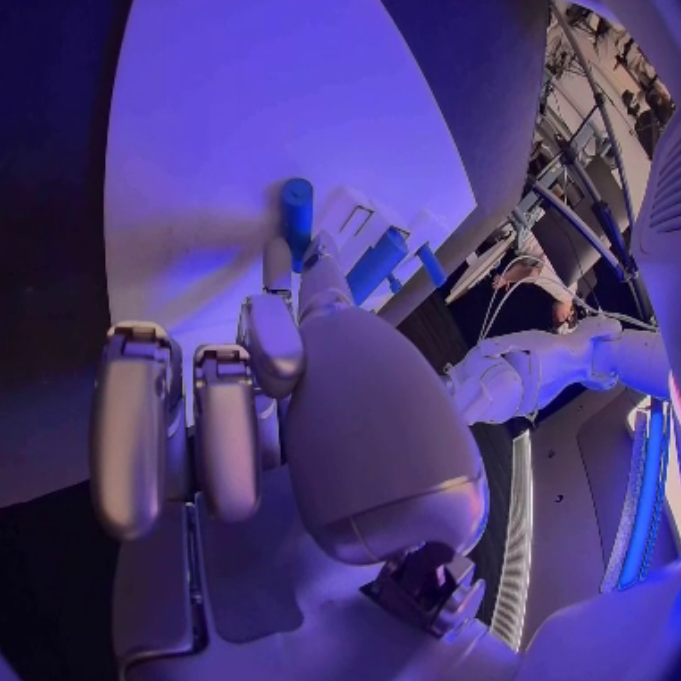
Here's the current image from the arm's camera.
Work out how far the point at x=347, y=229 is from the camera's viewpoint. Use centimeters. Leave out the unit. -> 13.5
Check whether the point at x=413, y=145 lies at a greater depth than the point at x=492, y=546. Answer yes or no. -> No
What is the Euclidean distance between the point at x=413, y=145 and the point at x=347, y=229 in centimeters? Leave out the unit. -> 6.3
